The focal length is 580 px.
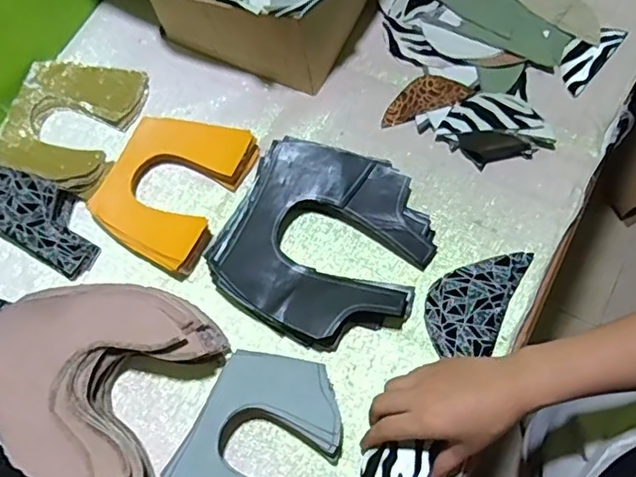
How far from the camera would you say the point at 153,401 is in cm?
53.5

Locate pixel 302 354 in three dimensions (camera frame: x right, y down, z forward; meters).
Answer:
(-0.013, 0.110, 0.536)

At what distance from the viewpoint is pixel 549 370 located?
0.40m

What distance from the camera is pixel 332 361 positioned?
52.6 cm

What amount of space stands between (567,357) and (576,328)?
890mm

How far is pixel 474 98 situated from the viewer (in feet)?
1.99

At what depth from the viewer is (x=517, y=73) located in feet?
2.03

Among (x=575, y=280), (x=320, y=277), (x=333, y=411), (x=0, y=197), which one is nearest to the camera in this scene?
(x=333, y=411)

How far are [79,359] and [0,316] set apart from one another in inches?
2.96

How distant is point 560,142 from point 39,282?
1.774ft

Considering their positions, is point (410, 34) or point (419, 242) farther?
point (410, 34)

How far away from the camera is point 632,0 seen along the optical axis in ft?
2.09

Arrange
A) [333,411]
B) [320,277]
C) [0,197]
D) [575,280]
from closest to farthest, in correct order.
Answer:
[333,411] → [320,277] → [0,197] → [575,280]

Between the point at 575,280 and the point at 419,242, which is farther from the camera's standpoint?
the point at 575,280

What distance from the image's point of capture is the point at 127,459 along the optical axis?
468 mm

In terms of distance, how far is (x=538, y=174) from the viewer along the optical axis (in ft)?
1.89

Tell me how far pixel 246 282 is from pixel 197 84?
26.5 centimetres

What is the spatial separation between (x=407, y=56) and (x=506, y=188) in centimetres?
19.0

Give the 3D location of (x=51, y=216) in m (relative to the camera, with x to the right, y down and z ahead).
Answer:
(-0.261, -0.019, 0.596)

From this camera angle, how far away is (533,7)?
0.65m

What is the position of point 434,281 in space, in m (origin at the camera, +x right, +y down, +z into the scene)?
(0.113, 0.042, 0.548)

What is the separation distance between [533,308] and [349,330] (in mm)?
171

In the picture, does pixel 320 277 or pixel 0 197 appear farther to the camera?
pixel 0 197
